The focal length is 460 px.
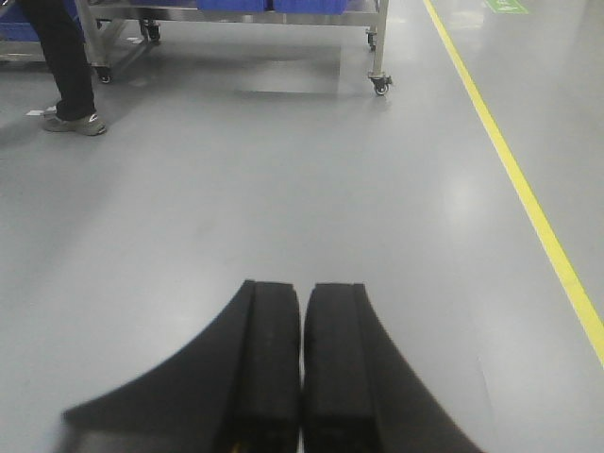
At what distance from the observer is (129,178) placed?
1.779 metres

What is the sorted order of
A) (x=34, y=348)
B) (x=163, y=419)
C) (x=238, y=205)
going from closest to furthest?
(x=163, y=419), (x=34, y=348), (x=238, y=205)

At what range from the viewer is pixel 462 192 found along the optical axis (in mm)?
1731

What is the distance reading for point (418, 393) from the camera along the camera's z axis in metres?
0.084

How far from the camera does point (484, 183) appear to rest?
1.771m

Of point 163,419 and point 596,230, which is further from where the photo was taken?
point 596,230

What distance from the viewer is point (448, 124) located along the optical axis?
7.019ft

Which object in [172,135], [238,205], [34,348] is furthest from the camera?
[172,135]

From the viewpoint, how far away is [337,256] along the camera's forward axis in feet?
4.746

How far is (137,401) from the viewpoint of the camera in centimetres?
7.4

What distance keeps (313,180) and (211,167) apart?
1.323 ft

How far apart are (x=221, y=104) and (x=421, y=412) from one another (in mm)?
2294

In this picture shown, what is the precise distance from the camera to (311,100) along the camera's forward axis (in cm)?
234.6

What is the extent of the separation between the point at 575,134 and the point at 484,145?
478 mm

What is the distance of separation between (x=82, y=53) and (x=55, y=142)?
439 mm

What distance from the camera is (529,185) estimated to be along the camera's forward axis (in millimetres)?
1780

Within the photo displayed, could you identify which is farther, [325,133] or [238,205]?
[325,133]

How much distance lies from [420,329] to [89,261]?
994mm

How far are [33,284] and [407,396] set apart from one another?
1531 millimetres

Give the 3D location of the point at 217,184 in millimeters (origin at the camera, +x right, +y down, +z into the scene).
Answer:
(-274, -79, 1733)

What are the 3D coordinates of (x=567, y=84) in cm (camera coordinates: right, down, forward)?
(151.8, -66.7, 257.9)

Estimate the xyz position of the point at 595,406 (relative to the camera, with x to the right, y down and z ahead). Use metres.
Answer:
(0.674, 0.445, 1.036)

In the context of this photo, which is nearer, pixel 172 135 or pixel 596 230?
pixel 596 230
